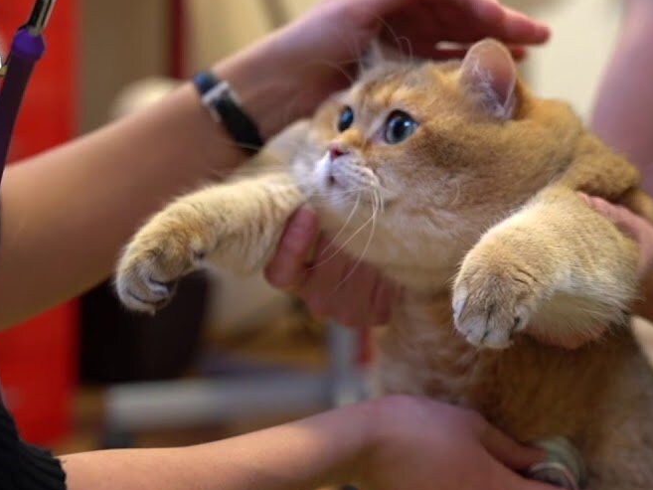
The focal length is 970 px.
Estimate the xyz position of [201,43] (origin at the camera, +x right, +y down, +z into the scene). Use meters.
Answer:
(-0.44, -0.71, 3.49)

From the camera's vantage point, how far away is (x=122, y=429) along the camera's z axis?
2.25m

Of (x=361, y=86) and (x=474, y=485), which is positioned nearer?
(x=474, y=485)

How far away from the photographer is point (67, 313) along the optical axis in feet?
8.23

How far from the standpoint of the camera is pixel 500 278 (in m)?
0.69

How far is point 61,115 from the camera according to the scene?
7.68 feet

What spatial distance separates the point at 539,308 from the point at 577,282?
0.05 m

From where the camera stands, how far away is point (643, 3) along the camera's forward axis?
1.24 m

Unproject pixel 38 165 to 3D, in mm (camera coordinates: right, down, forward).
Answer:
(-317, -87, 1091)

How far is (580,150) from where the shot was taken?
0.93m

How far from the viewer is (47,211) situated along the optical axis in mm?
1059

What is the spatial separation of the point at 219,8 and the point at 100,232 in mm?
2565

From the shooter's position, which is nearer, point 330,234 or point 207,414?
point 330,234

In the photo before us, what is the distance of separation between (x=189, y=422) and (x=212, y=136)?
136 cm

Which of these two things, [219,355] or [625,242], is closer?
[625,242]

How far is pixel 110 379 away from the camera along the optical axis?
2.93m

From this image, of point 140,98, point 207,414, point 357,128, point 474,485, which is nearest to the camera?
point 474,485

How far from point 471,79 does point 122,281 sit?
379mm

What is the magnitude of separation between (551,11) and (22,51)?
69.9 inches

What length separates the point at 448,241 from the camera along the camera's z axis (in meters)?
0.88

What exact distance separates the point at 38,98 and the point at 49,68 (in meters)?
0.08

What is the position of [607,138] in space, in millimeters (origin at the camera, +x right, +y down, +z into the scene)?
(349, -132, 1188)

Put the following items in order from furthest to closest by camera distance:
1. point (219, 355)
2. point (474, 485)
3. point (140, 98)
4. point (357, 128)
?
point (219, 355) → point (140, 98) → point (357, 128) → point (474, 485)
